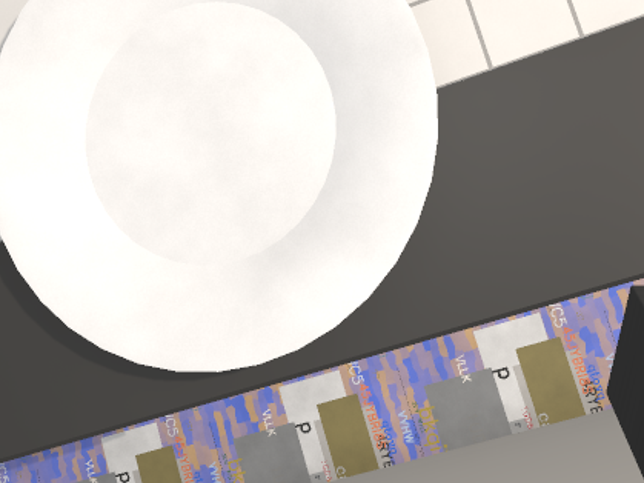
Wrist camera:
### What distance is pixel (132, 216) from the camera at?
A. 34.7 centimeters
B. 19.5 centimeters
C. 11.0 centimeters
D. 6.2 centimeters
A

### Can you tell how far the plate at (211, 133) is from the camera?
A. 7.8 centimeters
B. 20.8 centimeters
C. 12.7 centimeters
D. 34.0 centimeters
D

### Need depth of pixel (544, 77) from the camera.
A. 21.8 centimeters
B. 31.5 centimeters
B

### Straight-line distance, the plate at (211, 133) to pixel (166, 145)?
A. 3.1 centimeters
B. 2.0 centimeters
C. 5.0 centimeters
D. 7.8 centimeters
B

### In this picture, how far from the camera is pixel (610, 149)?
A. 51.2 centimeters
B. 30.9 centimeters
B

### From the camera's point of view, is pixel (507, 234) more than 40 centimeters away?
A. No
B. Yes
A

